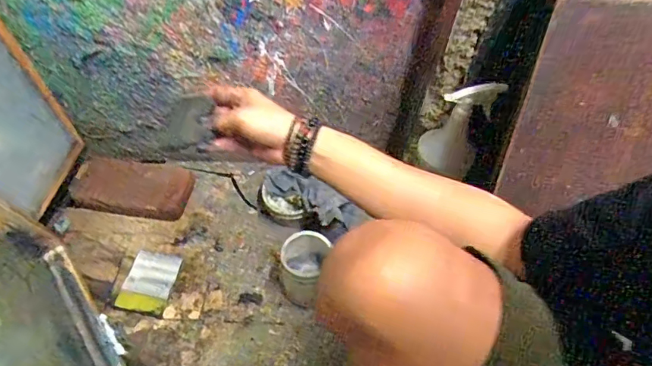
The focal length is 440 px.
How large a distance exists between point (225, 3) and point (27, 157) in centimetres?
51.9

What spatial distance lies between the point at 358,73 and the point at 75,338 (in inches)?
28.38

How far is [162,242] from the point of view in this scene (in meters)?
1.010

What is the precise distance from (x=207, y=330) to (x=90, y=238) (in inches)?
14.65

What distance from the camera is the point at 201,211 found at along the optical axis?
1.058 meters

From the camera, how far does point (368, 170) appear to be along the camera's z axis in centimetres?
48.2

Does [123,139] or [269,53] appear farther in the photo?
[123,139]

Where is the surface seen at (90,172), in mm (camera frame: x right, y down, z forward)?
(-595, -28, 1101)

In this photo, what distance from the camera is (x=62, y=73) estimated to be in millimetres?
935

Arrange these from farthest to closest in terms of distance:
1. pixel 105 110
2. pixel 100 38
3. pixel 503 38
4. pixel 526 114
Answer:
pixel 105 110 → pixel 100 38 → pixel 503 38 → pixel 526 114

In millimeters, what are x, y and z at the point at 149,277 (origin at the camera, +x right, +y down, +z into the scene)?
(-378, 201, 933)

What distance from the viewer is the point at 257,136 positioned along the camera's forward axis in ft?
1.613

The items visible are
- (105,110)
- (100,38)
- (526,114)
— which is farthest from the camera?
(105,110)

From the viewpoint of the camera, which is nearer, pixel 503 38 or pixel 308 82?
pixel 503 38

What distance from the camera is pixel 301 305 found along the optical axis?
89.0 cm

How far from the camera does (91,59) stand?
0.904 m

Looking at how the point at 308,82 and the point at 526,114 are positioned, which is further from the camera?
the point at 308,82

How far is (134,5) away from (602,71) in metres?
0.765

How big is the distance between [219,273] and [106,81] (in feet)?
1.589

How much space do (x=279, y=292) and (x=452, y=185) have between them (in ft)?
1.807

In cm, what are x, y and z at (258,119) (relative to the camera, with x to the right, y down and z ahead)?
(-7.5, -7.1, 48.8)

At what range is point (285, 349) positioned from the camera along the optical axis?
84.2cm

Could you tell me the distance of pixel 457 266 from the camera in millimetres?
321
